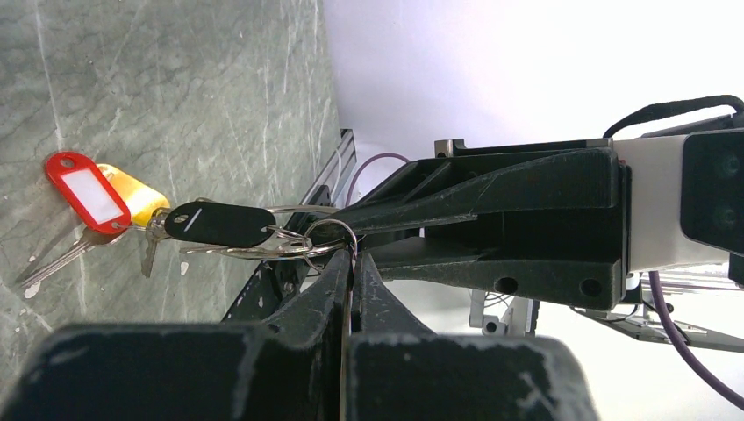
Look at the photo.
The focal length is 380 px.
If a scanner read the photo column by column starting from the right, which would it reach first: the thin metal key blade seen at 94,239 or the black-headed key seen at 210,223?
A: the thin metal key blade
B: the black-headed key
B
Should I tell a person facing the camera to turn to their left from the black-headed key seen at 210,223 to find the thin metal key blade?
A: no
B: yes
A
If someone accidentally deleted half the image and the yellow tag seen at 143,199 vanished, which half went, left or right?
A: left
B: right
A
